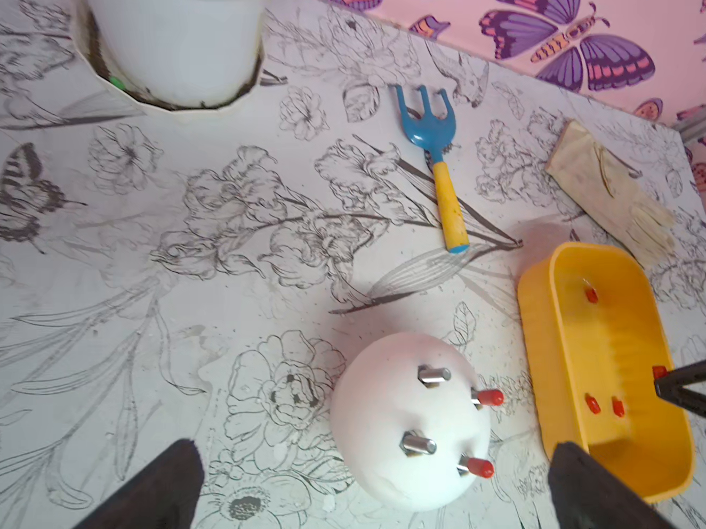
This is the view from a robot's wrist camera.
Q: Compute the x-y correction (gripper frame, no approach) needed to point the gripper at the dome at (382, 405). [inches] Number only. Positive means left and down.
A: [-0.1, 4.0]
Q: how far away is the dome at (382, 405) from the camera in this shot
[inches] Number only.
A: 9.5
